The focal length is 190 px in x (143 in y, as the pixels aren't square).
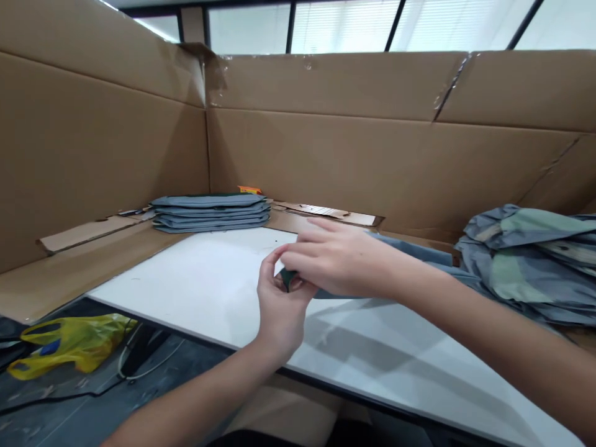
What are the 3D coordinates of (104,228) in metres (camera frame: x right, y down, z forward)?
(-0.532, 0.018, 0.500)

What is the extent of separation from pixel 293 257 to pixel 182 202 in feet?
1.530

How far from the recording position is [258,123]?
64.4 centimetres

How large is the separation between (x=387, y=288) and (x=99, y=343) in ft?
3.604

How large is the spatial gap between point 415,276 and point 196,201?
54.1 centimetres

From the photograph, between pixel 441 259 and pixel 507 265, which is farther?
pixel 507 265

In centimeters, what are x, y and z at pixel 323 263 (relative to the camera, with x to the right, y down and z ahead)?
(2.0, 4.4, 16.2)

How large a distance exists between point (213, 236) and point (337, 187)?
475 millimetres

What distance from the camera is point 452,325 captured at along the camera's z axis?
0.527 feet

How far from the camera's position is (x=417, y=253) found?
12.69 inches

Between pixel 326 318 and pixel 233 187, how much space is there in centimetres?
72.7

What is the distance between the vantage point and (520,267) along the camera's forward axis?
461mm

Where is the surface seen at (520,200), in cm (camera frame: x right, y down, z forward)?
(61.4, -8.5, 57.9)

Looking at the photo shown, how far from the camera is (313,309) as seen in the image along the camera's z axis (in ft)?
1.160

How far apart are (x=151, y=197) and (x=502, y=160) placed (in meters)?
0.992

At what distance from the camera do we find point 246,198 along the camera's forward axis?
592 mm

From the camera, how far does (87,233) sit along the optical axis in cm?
46.1

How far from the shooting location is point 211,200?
1.783ft

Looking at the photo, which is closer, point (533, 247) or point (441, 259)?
point (441, 259)

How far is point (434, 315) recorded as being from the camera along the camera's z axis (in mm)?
162
